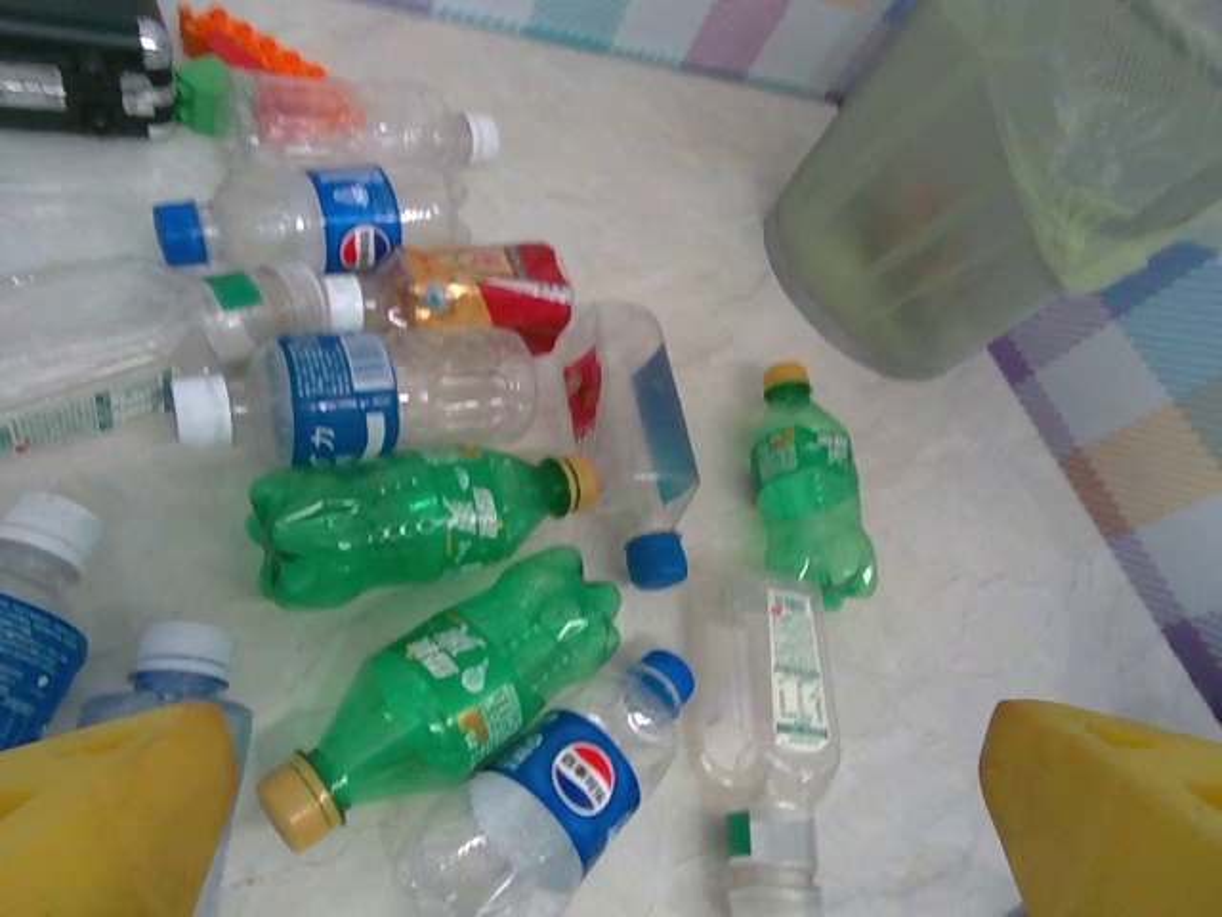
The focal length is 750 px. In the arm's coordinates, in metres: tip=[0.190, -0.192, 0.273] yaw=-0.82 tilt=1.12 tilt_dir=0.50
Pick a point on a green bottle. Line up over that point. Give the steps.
Green bottle: at (434, 702)
Going straight down, the gripper lands at: (302, 897)
Gap right in the picture ≈ 0.026 m
Gap up in the picture ≈ 0.060 m
Picture right, in the arm's axes = (cos(yaw), sin(yaw)) = (cos(-0.82), sin(-0.82)) = (0.682, -0.731)
Picture up, in the arm's axes = (-sin(yaw), cos(yaw)) = (0.731, 0.682)
Move = gap right × picture right + gap up × picture up = 0.026 × (0.682, -0.731) + 0.060 × (0.731, 0.682) = (0.062, 0.022) m
Goal = tip + move = (0.190, -0.192) + (0.062, 0.022) = (0.252, -0.170) m
Distance to move = √(0.062² + 0.022²) = 0.066 m
Lined up already (within 0.02 m)? 0.066 ≥ 0.02, so no
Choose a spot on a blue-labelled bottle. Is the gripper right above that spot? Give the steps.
Blue-labelled bottle: at (184, 658)
Going straight down, the gripper lands at: (302, 897)
Gap right in the picture ≈ -0.060 m
Gap up in the picture ≈ 0.070 m
Picture right, in the arm's axes = (cos(yaw), sin(yaw)) = (cos(-0.82), sin(-0.82)) = (0.682, -0.731)
Picture up, in the arm's axes = (-sin(yaw), cos(yaw)) = (0.731, 0.682)
Move = gap right × picture right + gap up × picture up = -0.060 × (0.682, -0.731) + 0.070 × (0.731, 0.682) = (0.010, 0.092) m
Goal = tip + move = (0.190, -0.192) + (0.010, 0.092) = (0.200, -0.100) m
Distance to move = √(0.010² + 0.092²) = 0.093 m
Lined up (within 0.02 m)? 0.093 ≥ 0.02, so no
